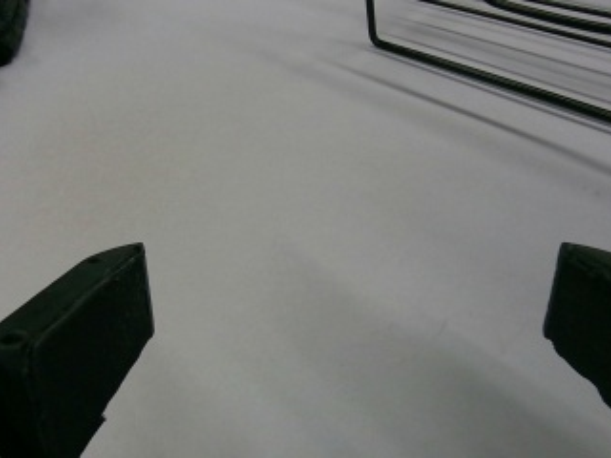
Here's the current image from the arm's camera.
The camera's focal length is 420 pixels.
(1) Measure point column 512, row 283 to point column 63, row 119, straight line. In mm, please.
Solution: That's roughly 262 millimeters.
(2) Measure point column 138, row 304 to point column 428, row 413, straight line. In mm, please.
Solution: That's roughly 89 millimeters.
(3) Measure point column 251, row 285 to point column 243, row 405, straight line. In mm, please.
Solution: That's roughly 44 millimeters.
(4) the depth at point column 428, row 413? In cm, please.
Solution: Its depth is about 12.3 centimeters.
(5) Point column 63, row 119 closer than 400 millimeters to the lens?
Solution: Yes
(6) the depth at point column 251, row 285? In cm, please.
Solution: Its depth is about 16.0 centimeters.
